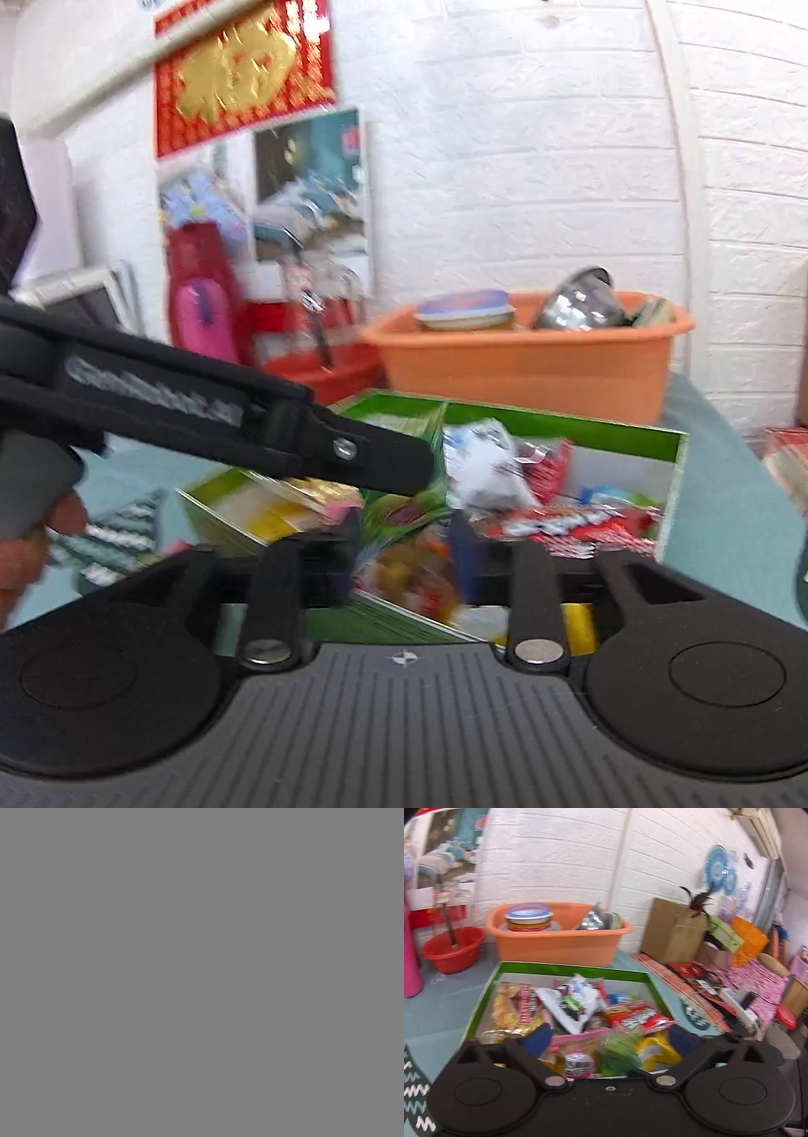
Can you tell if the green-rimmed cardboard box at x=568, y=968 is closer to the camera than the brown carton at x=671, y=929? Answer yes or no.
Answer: Yes
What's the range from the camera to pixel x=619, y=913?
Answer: ~677 millimeters
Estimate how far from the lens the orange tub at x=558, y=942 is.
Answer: ~326 millimeters
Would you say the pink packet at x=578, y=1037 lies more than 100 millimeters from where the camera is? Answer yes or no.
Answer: Yes
